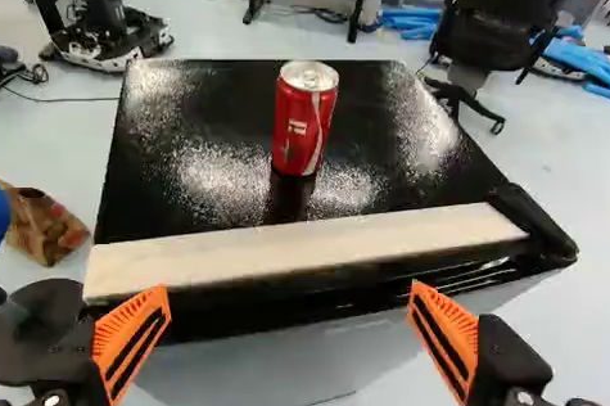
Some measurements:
(1) Turn this photo 90° to the right: does the silver lid end up below or above the pale strip?
Solution: below
(2) If a bug swapped left and right in a detector, which object would it wrongly call the right one, the silver lid or the pale strip?
Solution: the pale strip
